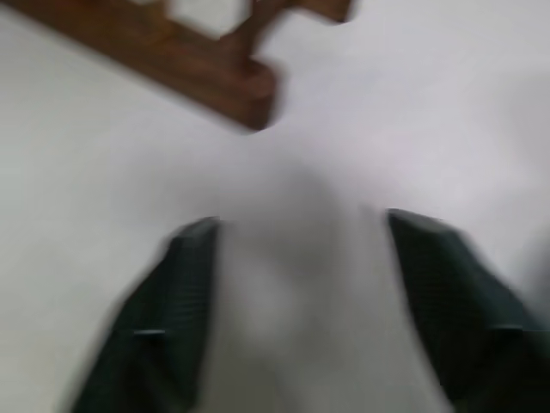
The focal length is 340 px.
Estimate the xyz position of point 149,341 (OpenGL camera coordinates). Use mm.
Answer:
(-22, -24, -60)

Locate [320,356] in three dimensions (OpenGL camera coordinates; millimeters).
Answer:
(14, -41, -92)

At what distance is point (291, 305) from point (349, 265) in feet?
0.076

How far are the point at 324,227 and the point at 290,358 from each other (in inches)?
1.70

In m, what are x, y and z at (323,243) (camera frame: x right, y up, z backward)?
(0.017, -0.012, -0.111)

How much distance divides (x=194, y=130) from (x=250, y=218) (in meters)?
0.044

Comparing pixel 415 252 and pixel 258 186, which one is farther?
pixel 258 186

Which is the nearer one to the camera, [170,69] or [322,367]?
[322,367]

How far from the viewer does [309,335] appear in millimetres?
95

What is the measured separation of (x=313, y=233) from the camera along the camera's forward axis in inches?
4.45

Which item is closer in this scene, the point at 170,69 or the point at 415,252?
the point at 415,252

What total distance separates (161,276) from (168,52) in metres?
0.088

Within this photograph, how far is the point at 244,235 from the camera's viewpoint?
109mm

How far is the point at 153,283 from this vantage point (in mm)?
68

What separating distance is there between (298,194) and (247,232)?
25mm

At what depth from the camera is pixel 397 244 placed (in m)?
0.096

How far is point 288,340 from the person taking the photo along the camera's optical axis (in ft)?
0.308

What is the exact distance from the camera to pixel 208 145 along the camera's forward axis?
0.417 ft

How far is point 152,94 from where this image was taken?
0.451 ft

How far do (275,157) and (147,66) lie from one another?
0.063 meters

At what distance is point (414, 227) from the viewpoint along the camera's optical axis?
0.085 m
